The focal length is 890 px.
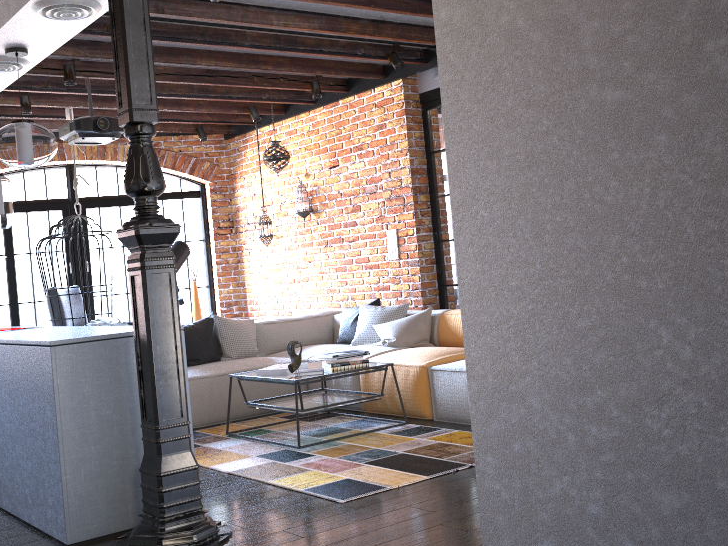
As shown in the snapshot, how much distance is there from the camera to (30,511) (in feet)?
12.7

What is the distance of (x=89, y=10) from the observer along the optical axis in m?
4.29

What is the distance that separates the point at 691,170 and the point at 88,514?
290 cm

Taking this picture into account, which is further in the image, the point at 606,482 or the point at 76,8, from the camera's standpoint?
the point at 76,8

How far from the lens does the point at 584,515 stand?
1785 millimetres

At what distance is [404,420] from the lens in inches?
232

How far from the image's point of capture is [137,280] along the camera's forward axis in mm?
3509

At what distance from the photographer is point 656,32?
1.58m

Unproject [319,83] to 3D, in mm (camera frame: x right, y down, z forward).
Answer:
(-390, -1656, 7713)

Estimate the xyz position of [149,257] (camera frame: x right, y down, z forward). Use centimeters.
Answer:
(-85, -6, 347)

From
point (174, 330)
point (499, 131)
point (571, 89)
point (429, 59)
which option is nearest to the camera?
point (571, 89)

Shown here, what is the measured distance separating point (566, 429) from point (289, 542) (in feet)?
6.19

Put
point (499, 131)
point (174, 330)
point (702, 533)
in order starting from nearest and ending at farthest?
point (702, 533) < point (499, 131) < point (174, 330)

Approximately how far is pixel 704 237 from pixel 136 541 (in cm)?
262

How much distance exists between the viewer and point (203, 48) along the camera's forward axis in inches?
252

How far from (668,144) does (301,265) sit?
23.9 feet

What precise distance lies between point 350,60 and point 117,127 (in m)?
1.99

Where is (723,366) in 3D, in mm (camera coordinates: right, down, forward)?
(603, 157, 1536)

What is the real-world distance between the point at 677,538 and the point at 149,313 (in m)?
2.32

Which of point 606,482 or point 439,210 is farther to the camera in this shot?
point 439,210

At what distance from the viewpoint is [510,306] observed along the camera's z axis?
1893mm

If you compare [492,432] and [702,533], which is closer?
[702,533]

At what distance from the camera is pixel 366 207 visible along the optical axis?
7916 mm
